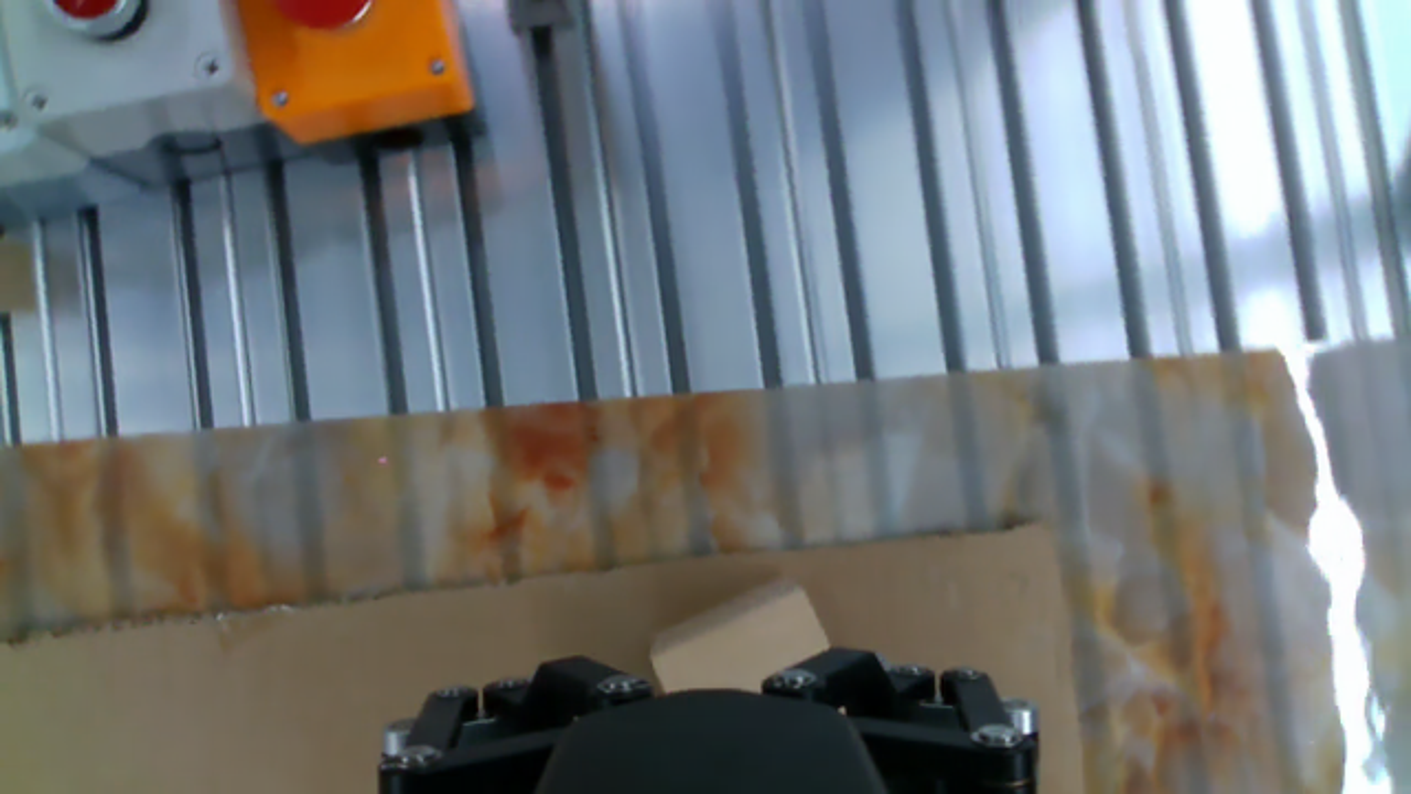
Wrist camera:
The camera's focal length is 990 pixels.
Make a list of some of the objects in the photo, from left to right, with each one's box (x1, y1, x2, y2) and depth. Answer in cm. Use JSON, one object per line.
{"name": "marble patterned sheet", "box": [0, 355, 1345, 792], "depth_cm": 43.3}
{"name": "brown cardboard sheet", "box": [0, 527, 1083, 794], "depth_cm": 40.7}
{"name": "brown cardboard sheet", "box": [0, 240, 35, 313], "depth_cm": 42.1}
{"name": "orange control box", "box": [238, 0, 474, 146], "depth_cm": 36.8}
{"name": "brown cardboard sheet", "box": [650, 580, 831, 693], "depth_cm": 35.6}

